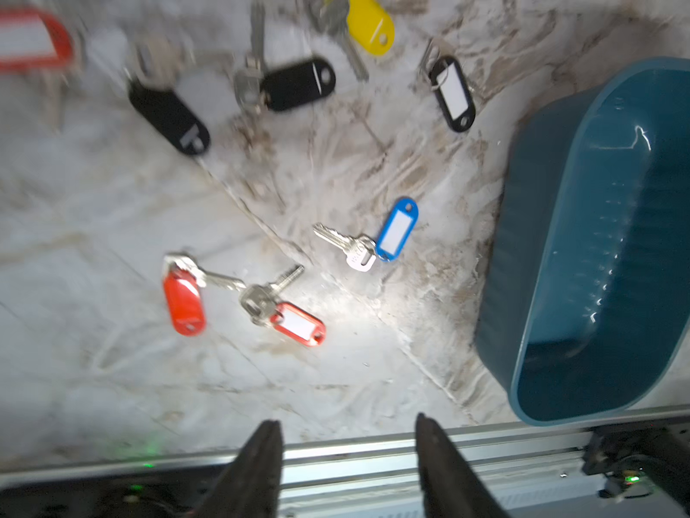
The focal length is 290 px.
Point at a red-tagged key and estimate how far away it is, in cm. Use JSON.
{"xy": [293, 322], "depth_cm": 22.9}
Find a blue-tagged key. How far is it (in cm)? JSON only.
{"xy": [403, 218], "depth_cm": 22.1}
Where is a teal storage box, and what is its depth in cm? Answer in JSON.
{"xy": [635, 159], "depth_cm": 24.9}
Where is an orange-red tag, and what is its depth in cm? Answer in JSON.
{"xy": [11, 40], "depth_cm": 15.0}
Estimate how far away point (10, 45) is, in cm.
15.0
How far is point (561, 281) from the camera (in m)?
0.276
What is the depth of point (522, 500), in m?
0.384
